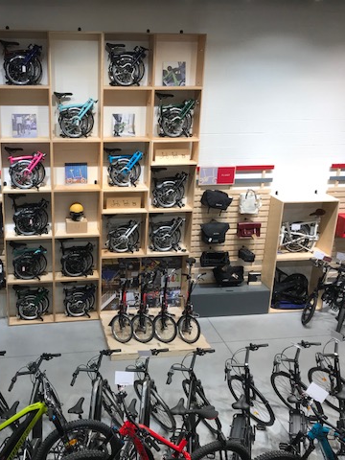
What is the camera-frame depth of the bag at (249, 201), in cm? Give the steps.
Edges: (249, 189), (249, 214)
Physical span across the line of sight ≈ 42.0 cm
Span in the image = 214 - 189 = 25 px
Focal length ≈ 500 px
Distance = focal length * physical span / span in the image = 500 * 42.0 / 25 = 840.0 cm
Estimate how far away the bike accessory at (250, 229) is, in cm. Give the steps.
Edges: (236, 229), (260, 229)
Physical span across the line of sight ≈ 40.4 cm
Span in the image = 260 - 236 = 24 px
Distance = focal length * physical span / span in the image = 500 * 40.4 / 24 = 841.7 cm
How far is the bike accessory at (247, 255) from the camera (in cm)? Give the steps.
Edges: (238, 249), (254, 260)
Physical span across the line of sight ≈ 31.6 cm
Span in the image = sqrt((254 - 238)^2 + (260 - 249)^2) = 19 px
Distance = focal length * physical span / span in the image = 500 * 31.6 / 19 = 831.6 cm
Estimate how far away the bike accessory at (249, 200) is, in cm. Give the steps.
Edges: (249, 189), (249, 214)
Physical span across the line of sight ≈ 42.0 cm
Span in the image = 214 - 189 = 25 px
Distance = focal length * physical span / span in the image = 500 * 42.0 / 25 = 840.0 cm
